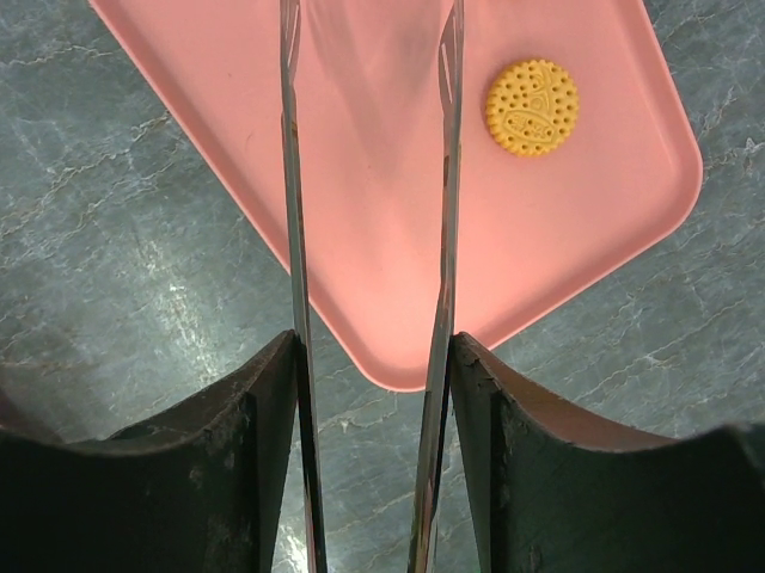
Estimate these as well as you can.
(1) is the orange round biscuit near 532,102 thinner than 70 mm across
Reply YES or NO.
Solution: YES
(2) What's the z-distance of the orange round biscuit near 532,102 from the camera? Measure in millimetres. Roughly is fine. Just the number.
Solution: 235
